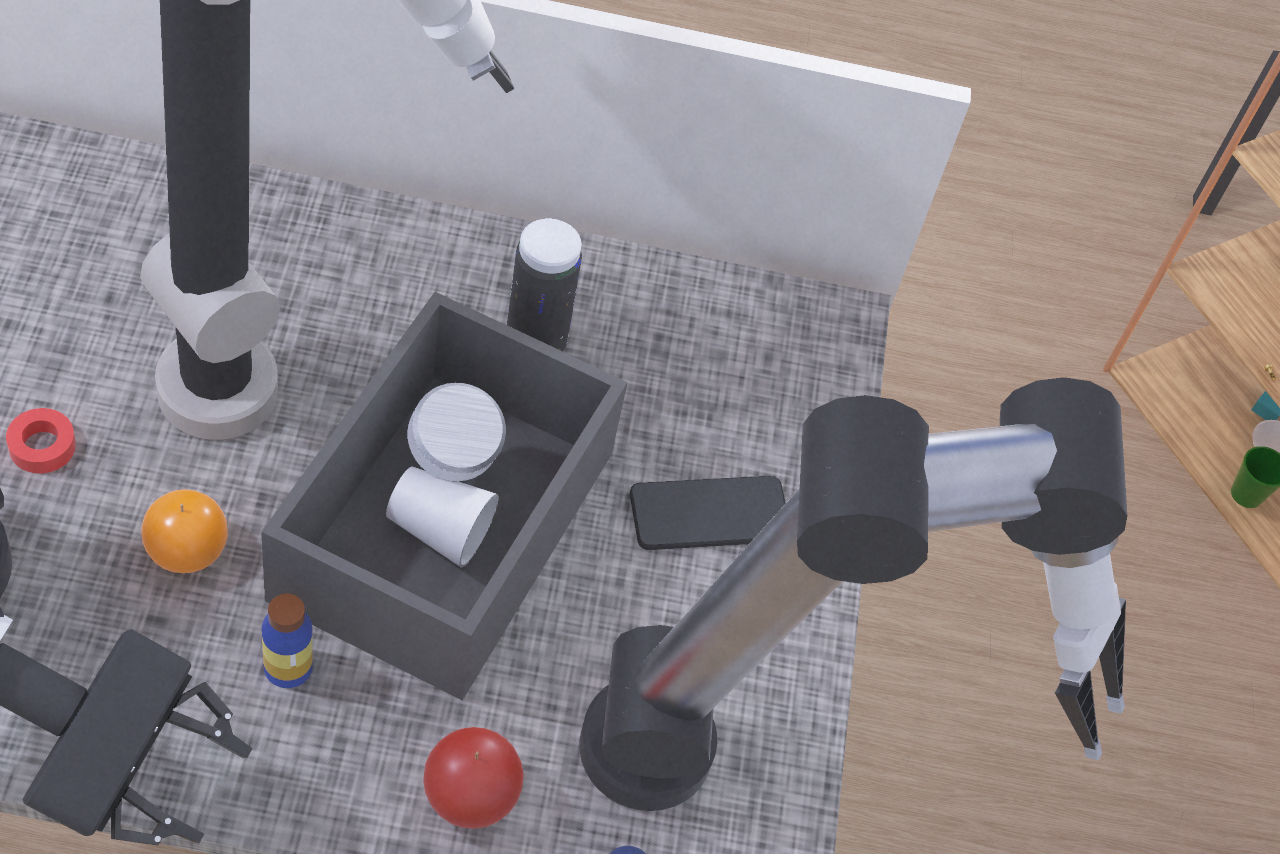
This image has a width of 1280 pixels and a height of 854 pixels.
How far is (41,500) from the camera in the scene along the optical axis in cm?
176.8

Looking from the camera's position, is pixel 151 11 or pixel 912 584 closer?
pixel 151 11

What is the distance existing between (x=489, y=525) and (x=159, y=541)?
29.7 cm

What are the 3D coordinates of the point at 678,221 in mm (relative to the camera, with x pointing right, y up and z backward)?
(40, 214, -2036)

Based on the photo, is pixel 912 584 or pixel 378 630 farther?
pixel 912 584

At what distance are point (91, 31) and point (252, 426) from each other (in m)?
0.446

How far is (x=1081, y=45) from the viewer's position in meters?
3.390

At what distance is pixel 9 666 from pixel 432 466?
1.391ft

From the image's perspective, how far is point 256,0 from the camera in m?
1.872

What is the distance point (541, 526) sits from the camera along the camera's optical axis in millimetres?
1695

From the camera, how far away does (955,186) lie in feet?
10.372

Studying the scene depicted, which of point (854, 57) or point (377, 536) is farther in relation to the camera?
point (854, 57)

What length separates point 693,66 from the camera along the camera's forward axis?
1855mm

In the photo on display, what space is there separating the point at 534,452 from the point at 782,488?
0.240 meters

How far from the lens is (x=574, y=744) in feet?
5.586

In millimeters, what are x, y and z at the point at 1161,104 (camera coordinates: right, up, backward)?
(890, 550, -3333)

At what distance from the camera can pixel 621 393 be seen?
5.830 ft

